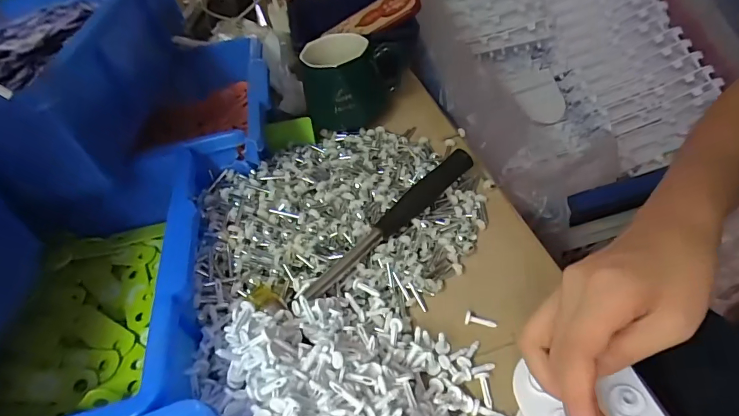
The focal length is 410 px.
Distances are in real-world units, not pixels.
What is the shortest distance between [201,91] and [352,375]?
44.8 cm

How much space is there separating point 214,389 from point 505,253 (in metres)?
0.25

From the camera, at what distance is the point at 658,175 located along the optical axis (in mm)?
601

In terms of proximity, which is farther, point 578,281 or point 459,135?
point 459,135

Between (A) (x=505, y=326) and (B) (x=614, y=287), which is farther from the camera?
(A) (x=505, y=326)

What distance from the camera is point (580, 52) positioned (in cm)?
89.3

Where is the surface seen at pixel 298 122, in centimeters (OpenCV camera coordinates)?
(-8.4, -10.2, 49.1)

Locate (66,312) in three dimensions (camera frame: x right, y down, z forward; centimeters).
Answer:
(-25.4, 8.7, 34.6)

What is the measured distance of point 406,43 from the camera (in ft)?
1.81

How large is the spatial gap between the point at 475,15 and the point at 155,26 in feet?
2.20

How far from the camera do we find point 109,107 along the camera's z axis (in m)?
0.38

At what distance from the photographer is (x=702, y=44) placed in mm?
798

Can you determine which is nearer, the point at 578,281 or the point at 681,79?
the point at 578,281

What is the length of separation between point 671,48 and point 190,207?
3.048 ft

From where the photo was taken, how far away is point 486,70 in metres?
0.92

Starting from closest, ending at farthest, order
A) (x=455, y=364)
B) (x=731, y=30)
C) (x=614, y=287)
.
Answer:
(x=614, y=287) → (x=455, y=364) → (x=731, y=30)

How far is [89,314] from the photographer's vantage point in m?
0.34

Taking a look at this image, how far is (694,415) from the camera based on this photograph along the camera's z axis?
0.972ft

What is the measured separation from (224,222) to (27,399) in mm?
183

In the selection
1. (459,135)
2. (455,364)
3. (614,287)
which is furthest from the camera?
(459,135)

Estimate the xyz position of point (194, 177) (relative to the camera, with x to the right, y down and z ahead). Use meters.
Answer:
(-0.167, -0.030, 0.395)

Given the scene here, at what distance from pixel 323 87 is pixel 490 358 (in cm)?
32.2

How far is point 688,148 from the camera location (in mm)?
296
